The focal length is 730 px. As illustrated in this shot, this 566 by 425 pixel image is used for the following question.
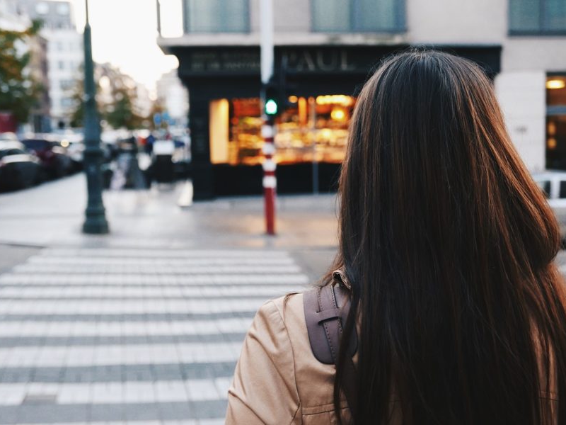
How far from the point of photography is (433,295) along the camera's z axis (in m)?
1.41

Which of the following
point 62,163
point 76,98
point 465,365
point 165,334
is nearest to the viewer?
point 465,365

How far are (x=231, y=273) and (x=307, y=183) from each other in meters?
11.5

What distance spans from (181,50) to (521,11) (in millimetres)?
9773

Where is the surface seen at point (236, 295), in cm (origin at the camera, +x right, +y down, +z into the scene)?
(-57, 102, 894)

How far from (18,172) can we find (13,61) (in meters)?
11.2

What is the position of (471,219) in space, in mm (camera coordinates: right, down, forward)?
(378, 15, 1454)

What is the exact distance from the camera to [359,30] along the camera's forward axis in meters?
20.6

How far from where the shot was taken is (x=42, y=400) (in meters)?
5.38

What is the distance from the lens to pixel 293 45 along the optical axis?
20358 mm

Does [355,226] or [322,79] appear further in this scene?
[322,79]

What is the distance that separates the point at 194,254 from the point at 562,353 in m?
11.0

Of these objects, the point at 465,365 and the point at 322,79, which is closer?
the point at 465,365

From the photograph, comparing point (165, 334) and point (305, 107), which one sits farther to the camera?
point (305, 107)

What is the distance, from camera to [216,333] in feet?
23.8

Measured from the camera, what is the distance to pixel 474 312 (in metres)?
1.42

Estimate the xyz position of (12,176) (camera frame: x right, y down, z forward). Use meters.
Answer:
(-9.49, -1.28, 25.56)

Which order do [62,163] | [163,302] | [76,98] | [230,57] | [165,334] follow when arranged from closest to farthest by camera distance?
1. [165,334]
2. [163,302]
3. [230,57]
4. [62,163]
5. [76,98]

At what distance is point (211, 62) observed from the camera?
2029cm

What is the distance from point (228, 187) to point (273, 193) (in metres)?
6.62

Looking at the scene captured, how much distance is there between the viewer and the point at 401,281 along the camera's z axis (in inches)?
55.4

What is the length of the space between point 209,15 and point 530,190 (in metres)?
19.6

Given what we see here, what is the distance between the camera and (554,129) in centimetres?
2144
